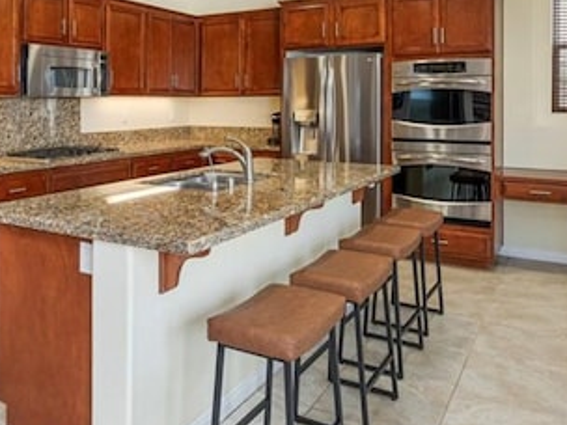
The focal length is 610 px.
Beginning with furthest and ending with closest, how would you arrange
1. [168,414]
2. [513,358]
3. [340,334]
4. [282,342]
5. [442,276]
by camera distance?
[442,276]
[513,358]
[340,334]
[168,414]
[282,342]

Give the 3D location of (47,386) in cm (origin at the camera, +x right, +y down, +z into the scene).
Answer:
(-92, 68, 232)

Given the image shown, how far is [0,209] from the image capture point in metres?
2.25

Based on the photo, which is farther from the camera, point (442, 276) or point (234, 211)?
point (442, 276)

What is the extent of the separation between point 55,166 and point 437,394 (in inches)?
116

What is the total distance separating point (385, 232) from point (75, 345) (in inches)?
73.5

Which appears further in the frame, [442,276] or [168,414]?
[442,276]

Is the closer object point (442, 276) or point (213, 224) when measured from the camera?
point (213, 224)

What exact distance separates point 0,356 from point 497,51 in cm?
448

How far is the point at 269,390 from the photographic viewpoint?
7.32 ft

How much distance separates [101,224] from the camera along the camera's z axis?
2021 mm

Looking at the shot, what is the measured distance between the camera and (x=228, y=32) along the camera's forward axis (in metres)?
6.33

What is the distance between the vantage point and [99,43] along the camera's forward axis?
16.8 ft

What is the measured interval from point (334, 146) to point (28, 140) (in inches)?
105

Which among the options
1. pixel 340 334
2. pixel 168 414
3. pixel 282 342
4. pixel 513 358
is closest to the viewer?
pixel 282 342

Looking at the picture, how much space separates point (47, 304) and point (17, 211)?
1.23ft

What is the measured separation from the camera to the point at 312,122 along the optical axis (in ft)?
18.6

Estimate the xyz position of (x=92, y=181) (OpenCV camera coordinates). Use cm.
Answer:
(-153, -24, 473)

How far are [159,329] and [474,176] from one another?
3.68 m

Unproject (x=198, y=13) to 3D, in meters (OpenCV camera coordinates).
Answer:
(-0.98, -2.26, 6.84)

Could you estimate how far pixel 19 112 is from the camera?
4795mm

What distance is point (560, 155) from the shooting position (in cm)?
549

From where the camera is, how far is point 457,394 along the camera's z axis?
10.0 feet
